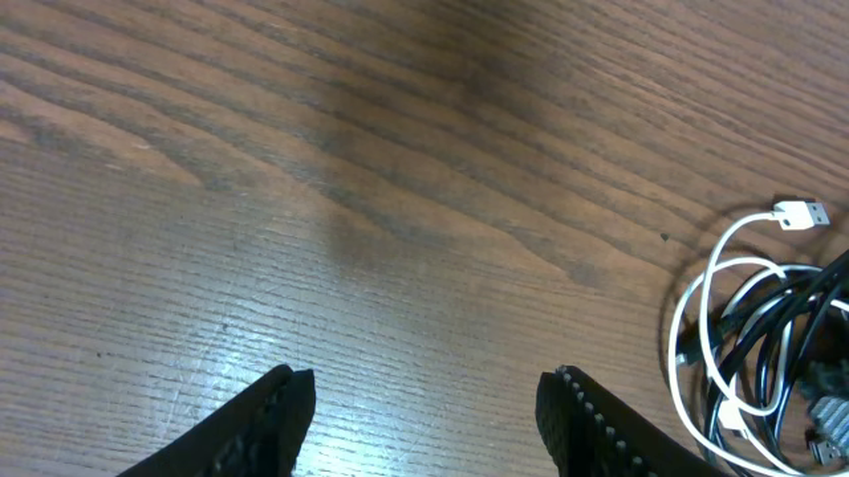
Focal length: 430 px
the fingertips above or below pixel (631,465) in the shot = above
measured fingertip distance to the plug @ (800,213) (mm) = 226
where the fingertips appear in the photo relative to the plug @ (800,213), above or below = below
